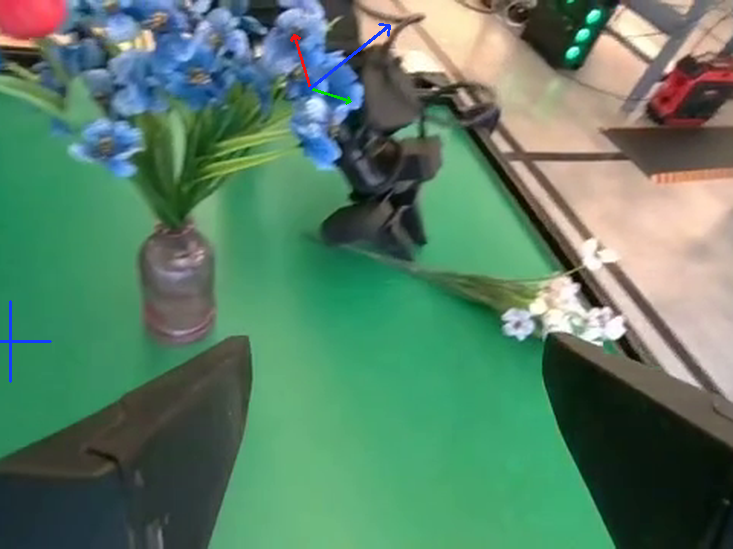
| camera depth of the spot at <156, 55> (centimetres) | 24 |
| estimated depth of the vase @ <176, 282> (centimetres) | 39 |
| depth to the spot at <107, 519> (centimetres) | 5 |
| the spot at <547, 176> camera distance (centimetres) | 258 |
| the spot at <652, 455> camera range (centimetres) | 8 |
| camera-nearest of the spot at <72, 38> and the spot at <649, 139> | spot at <72, 38> |
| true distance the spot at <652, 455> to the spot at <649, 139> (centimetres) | 365 |
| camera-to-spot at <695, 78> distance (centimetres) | 328 |
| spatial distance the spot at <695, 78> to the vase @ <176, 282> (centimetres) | 393 |
